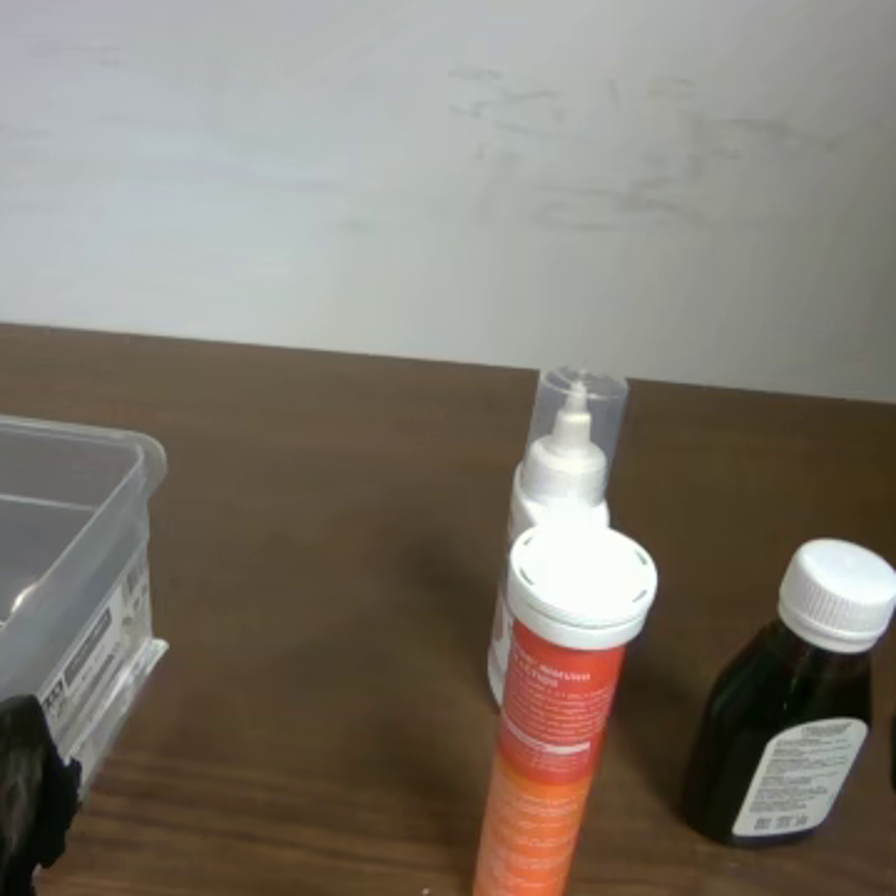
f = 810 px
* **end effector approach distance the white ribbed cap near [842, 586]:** 0.12 m
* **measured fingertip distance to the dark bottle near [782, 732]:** 0.19 m
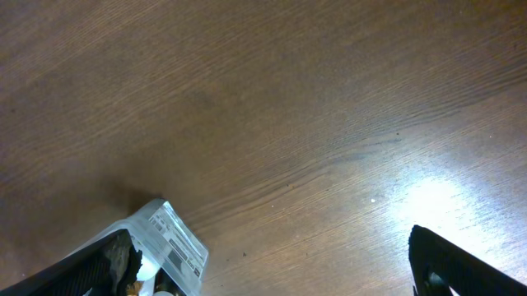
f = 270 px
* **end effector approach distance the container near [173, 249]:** 0.15 m
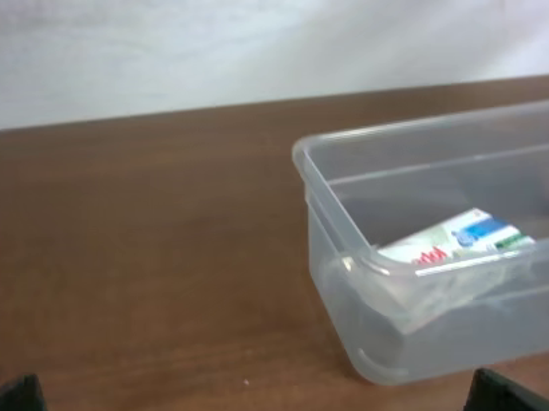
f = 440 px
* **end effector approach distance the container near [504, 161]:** 0.22 m
